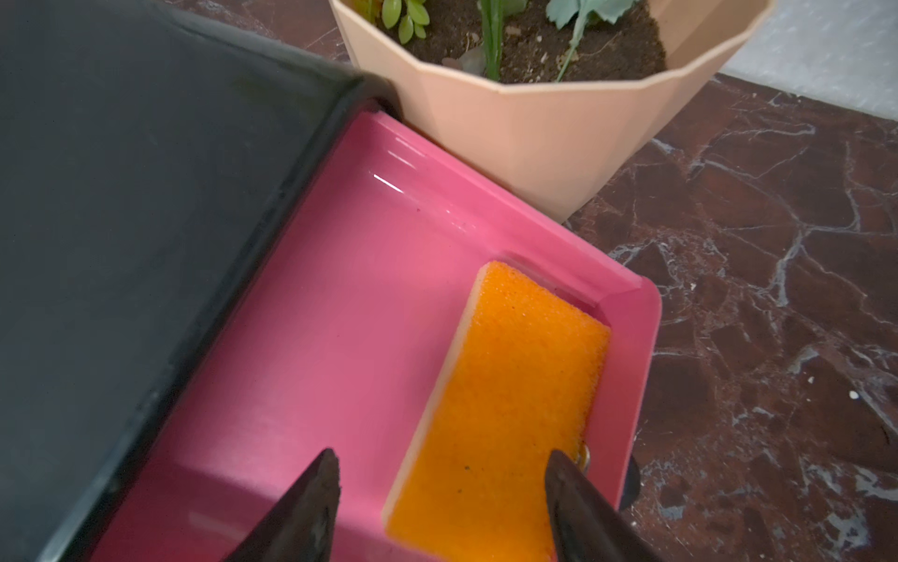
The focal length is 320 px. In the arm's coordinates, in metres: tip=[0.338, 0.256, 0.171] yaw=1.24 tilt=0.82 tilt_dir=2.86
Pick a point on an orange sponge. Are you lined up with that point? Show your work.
Orange sponge: pixel (506, 410)
Going straight down, the gripper lands at: (444, 449)
Gap right in the picture ≈ 0.027 m
Gap up in the picture ≈ 0.014 m
Picture right, in the arm's axes = (cos(yaw), sin(yaw)) = (cos(1.24), sin(1.24)) = (0.325, 0.946)
Picture up, in the arm's axes = (-sin(yaw), cos(yaw)) = (-0.946, 0.325)
Move = gap right × picture right + gap up × picture up = 0.027 × (0.325, 0.946) + 0.014 × (-0.946, 0.325) = (-0.004, 0.030) m
Goal = tip + move = (0.338, 0.256) + (-0.004, 0.030) = (0.334, 0.286) m
Distance to move = √((-0.004)² + 0.030²) = 0.030 m
Lined up (within 0.02 m)? 0.030 ≥ 0.02, so no
